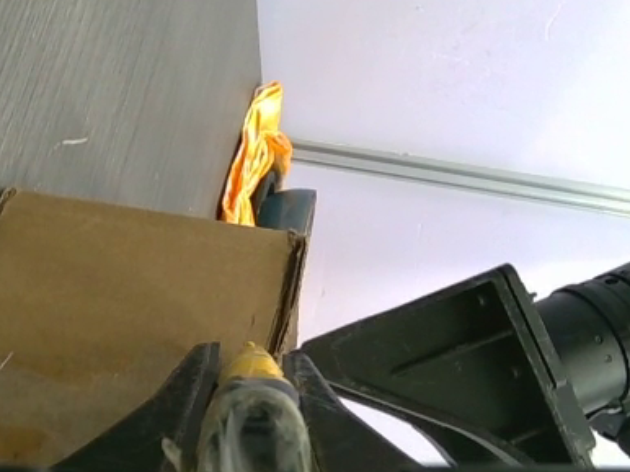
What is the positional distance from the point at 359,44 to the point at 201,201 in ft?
1.051

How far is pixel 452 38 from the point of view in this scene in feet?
2.337

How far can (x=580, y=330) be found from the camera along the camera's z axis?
291mm

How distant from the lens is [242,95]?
625 millimetres

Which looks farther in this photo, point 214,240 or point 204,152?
point 204,152

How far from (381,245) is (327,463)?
849 millimetres

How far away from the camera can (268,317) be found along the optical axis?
18.8cm

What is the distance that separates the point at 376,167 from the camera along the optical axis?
0.944m

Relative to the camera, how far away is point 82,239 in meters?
0.204

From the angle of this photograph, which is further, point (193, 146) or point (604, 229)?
point (604, 229)

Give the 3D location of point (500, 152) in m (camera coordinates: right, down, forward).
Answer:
(0.246, -0.110, 0.892)

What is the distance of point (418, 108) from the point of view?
829 millimetres

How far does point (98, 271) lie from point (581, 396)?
217 mm

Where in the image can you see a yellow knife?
(255, 433)

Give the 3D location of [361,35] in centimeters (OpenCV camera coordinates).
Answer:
(4.9, -21.8, 72.5)

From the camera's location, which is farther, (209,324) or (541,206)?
(541,206)

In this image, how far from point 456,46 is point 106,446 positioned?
70.3 centimetres

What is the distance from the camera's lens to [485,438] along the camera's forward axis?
0.798ft
